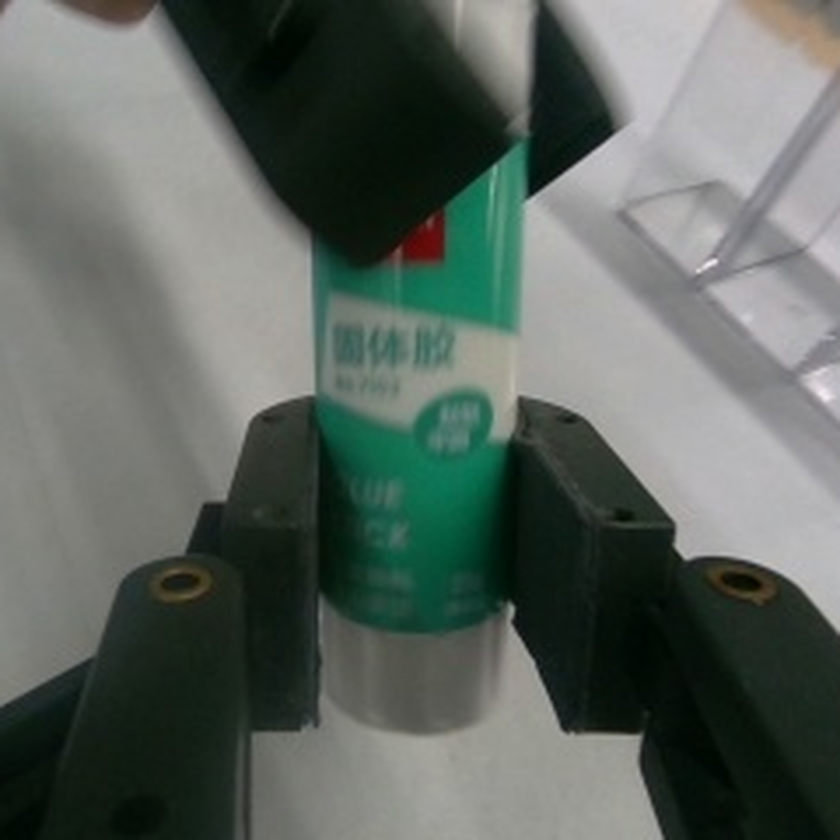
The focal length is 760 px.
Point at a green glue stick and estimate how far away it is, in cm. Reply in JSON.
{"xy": [414, 313], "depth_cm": 8.2}
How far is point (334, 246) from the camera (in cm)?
8.3
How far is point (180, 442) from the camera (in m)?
0.179
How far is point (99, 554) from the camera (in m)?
0.159
